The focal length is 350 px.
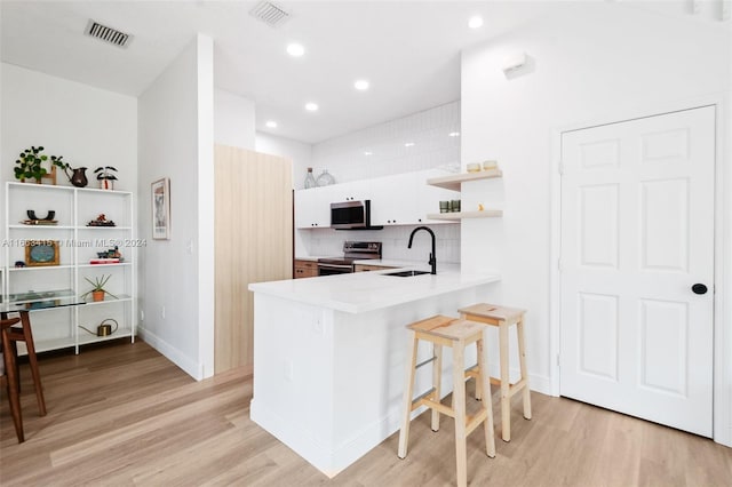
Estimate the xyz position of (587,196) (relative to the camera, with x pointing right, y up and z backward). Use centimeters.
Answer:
(157, 34, -248)

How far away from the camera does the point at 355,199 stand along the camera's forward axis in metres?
4.97

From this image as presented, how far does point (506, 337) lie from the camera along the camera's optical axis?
83.8 inches

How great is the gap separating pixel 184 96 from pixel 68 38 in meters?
1.01

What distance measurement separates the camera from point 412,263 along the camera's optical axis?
4.41 meters

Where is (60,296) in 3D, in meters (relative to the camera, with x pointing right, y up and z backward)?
(-2.38, -0.41, -2.71)

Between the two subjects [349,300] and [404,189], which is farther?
[404,189]

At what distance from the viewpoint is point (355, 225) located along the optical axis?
16.0 feet

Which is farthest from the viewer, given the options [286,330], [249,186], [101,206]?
[101,206]

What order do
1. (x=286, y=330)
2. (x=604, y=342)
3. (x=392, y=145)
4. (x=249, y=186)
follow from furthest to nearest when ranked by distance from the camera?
1. (x=392, y=145)
2. (x=249, y=186)
3. (x=604, y=342)
4. (x=286, y=330)

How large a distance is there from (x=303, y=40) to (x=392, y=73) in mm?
1010

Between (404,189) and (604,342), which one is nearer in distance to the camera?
(604,342)

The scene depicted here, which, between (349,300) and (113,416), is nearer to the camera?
(349,300)

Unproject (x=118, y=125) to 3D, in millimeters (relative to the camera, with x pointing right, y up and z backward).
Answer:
(-2917, 1395, -4109)

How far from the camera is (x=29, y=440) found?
2.05 metres

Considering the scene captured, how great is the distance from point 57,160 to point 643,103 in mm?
5125

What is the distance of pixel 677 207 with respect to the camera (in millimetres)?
2145

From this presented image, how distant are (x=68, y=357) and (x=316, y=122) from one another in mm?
4026

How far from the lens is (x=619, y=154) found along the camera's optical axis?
2.35 m

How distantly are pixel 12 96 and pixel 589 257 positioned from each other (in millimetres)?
5421

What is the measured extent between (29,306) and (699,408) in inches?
167

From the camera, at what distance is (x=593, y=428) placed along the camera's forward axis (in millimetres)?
2182

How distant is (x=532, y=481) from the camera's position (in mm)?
1686
